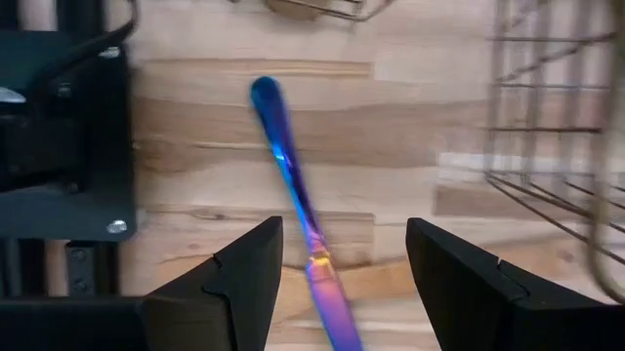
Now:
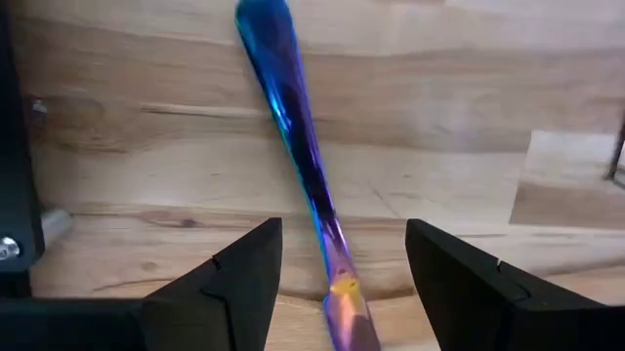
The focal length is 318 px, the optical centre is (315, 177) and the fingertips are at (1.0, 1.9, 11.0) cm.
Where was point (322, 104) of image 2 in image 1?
[302, 140]
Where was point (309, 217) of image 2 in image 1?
[296, 214]
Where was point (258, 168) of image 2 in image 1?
[263, 180]
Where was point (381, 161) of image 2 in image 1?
[342, 175]
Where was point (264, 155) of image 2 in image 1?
[266, 173]
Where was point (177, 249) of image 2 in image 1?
[211, 234]
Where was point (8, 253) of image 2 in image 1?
[120, 228]
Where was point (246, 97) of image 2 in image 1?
[254, 137]
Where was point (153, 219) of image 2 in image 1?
[198, 214]
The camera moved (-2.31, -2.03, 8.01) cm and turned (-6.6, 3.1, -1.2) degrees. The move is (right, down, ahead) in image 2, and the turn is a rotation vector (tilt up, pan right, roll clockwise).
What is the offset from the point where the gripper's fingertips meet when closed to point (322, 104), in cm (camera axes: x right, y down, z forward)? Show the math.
Same point in image 1: (302, 140)
Lens distortion: small
Without the rotation = (302, 140) rotated by (6.6, -3.1, 1.2) degrees = (285, 102)
Shift in x = 285 - 322 = -37 px
Pixels from centre = 285 - 315 = -30 px
Depth = (focal length · move right - pixels from centre · move ahead) / shift = (318 · (-2.31) - (-30) · 8.01) / (-37) = (-734.58 - (-240.3)) / (-37) = -494.28 / (-37) = 13.4 cm
Right of the camera = (x - centre x) · depth / focal length = (322 - 315) · 13.4 / 318 = 0.3 cm
Down from the camera = (y - centre y) · depth / focal length = (104 - 177) · 13.4 / 318 = -3.1 cm
Offset = (right, down, depth) - fingertips = (0.3, -3.1, 13.4) - (1.0, 1.9, 11.0) = (-0.7, -5.0, 2.4) cm
Is that point where the fingertips would close? no
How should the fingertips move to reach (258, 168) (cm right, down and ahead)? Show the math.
Same point in image 1: (263, 180)
Lens distortion: small
Without the rotation = (263, 180) rotated by (6.6, -3.1, 1.2) degrees = (245, 142)
Shift in y = 142 - 168 = -26 px
Pixels from centre = 142 - 177 = -35 px
Depth = (focal length · move down - pixels from centre · move ahead) / shift = (318 · (-2.03) - (-35) · 8.01) / (-26) = (-645.54 - (-280.35)) / (-26) = -365.19 / (-26) = 14.0 cm
Right of the camera = (x - centre x) · depth / focal length = (258 - 315) · 14.0 / 318 = -2.5 cm
Down from the camera = (y - centre y) · depth / focal length = (168 - 177) · 14.0 / 318 = -0.4 cm
Offset = (right, down, depth) - fingertips = (-2.5, -0.4, 14.0) - (1.0, 1.9, 11.0) = (-3.5, -2.3, 3.0) cm
Is that point where the fingertips would close? no
